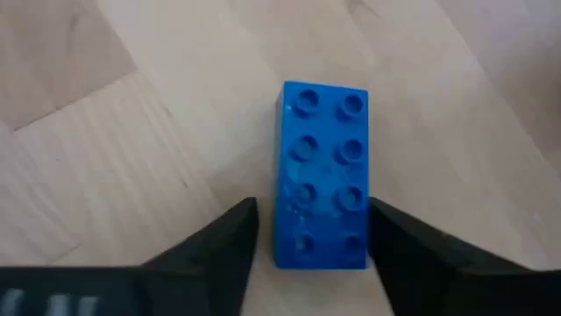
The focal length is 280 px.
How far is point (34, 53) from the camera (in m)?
0.098
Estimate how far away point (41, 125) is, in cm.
9.5
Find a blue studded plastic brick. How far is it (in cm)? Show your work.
Pixel: (320, 238)
Opposite edges: (320, 268), (323, 85)
Size in pixels = √((323 - 320)² + (268 - 85)²) = 183 px
Physical size ≈ 5.9 cm
Depth = focal length · physical size / size in pixels = 280 · 5.9 / 183 = 9.0 cm
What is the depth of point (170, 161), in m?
0.101
